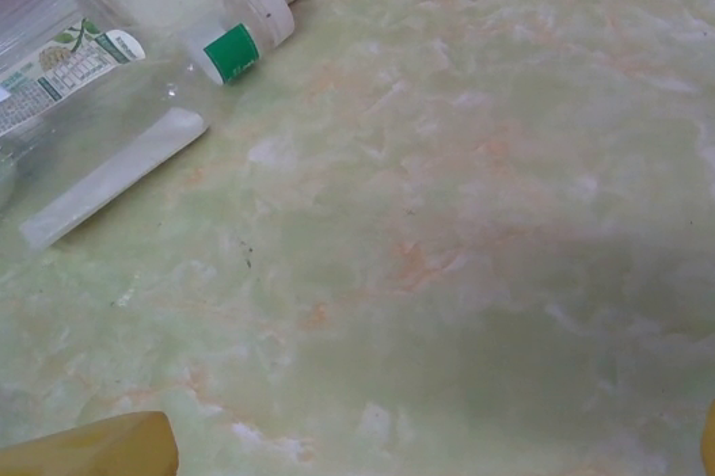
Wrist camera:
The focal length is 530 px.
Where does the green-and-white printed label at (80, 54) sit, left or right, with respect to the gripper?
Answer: left
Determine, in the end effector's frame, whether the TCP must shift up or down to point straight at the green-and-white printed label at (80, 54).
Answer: up
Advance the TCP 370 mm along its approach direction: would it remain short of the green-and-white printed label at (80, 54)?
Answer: nope
